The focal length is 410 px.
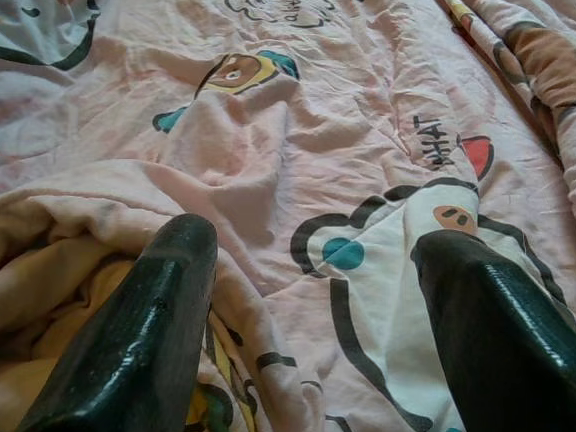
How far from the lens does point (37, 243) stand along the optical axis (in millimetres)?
174

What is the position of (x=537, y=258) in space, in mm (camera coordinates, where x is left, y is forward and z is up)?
(-164, 262, -28)

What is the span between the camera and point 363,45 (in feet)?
1.351

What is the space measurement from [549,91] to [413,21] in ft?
0.571

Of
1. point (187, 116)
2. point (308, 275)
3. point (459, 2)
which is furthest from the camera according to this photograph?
point (459, 2)

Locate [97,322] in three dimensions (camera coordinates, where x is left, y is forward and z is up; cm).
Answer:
(2.9, 6.1, -1.6)

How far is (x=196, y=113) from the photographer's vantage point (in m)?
0.294

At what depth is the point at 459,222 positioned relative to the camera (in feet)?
0.856

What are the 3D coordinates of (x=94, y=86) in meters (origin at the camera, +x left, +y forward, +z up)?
(0.161, 0.331, 0.107)

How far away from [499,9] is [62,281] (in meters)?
0.516

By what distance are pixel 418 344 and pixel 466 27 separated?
1.347 ft

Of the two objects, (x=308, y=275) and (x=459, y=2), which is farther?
(x=459, y=2)

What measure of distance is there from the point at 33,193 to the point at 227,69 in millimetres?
215

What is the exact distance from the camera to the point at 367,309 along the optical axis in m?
0.226

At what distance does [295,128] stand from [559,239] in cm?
20.2

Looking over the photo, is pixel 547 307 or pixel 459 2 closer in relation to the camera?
pixel 547 307

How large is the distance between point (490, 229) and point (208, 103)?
8.69 inches

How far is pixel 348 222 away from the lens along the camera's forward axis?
0.883 ft

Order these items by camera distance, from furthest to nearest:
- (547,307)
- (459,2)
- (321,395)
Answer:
(459,2), (321,395), (547,307)

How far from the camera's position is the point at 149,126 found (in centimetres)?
29.6

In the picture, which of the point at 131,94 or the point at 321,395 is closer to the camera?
the point at 321,395

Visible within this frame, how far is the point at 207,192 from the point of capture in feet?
0.740

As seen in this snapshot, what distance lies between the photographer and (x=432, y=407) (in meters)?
0.191
